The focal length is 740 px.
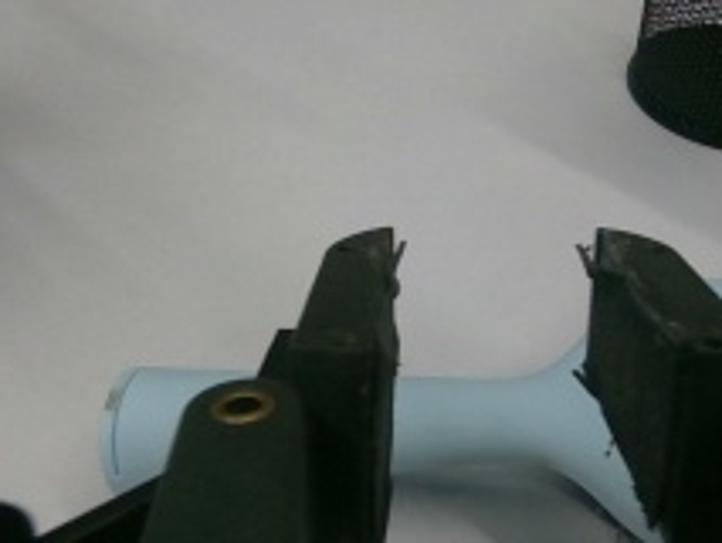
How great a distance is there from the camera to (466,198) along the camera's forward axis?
254 mm

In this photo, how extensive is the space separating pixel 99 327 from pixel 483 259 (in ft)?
0.387

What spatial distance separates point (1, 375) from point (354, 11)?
0.216m

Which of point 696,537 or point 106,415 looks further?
point 106,415

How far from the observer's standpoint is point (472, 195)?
25.4 centimetres

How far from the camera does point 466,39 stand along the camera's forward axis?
32.0 centimetres

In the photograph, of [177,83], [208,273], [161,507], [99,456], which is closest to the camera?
[161,507]

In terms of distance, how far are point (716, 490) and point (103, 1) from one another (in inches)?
14.08

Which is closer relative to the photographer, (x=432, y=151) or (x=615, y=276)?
(x=615, y=276)

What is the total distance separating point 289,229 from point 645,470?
0.595 feet

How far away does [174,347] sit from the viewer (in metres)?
0.220

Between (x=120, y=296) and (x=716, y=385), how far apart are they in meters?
0.197

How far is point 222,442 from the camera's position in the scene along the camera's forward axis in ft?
0.218

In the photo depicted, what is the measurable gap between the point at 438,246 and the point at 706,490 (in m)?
0.168

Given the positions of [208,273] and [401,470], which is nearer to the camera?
[401,470]

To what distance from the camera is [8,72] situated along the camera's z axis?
12.64 inches

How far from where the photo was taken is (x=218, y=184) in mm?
266

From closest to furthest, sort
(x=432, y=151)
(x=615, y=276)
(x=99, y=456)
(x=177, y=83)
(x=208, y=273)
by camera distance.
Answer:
1. (x=615, y=276)
2. (x=99, y=456)
3. (x=208, y=273)
4. (x=432, y=151)
5. (x=177, y=83)

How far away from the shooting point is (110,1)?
1.170 ft

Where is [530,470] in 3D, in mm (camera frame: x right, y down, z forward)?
(43, 50, 186)

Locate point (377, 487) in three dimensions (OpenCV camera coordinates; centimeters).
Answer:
(0.2, 2.2, 7.8)

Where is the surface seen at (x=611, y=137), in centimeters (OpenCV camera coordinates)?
(9.5, -5.1, 27.0)

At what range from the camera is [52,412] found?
20.9cm
